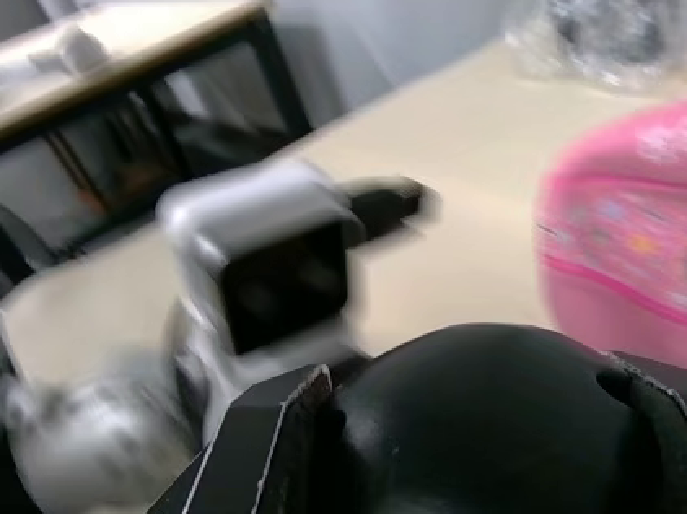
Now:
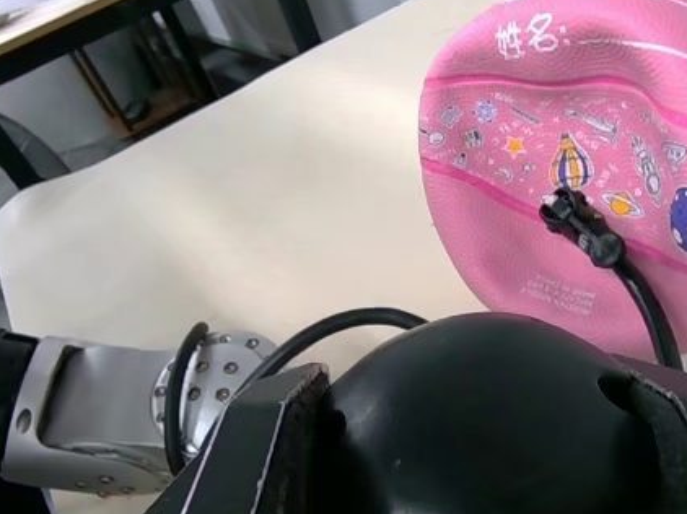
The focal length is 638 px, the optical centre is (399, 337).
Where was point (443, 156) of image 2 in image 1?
[570, 255]
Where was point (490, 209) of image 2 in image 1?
[625, 309]
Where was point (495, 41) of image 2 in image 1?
[636, 144]
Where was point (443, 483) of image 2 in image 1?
on the gripper
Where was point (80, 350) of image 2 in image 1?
hidden
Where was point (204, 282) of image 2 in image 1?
hidden
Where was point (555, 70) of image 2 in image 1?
out of view
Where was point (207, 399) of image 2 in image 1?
out of view
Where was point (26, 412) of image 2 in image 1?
out of view
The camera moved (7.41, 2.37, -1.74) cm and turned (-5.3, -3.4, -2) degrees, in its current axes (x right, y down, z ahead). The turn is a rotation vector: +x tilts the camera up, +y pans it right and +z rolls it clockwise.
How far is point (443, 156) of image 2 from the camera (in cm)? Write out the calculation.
Same point in image 1: (570, 255)
Lens distortion: small
Corrected for the turn = (570, 255) rotated by (5.3, 3.4, 2) degrees = (618, 199)
Shift in x = 618 - 443 = 175 px
Pixels from centre = 618 - 399 = 219 px
Depth = (focal length · move right - pixels from centre · move ahead) / shift = (638 · 7.41 - 219 · (-1.74)) / 175 = (4727.58 - (-381.06)) / 175 = 5108.64 / 175 = 29.2 cm
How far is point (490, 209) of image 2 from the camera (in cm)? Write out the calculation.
Same point in image 1: (625, 309)
Lens distortion: small
Corrected for the turn = (625, 309) rotated by (5.3, 3.4, 2) degrees = (673, 257)
Shift in x = 673 - 490 = 183 px
Pixels from centre = 673 - 399 = 274 px
Depth = (focal length · move right - pixels from centre · move ahead) / shift = (638 · 7.41 - 274 · (-1.74)) / 183 = (4727.58 - (-476.76)) / 183 = 5204.34 / 183 = 28.4 cm
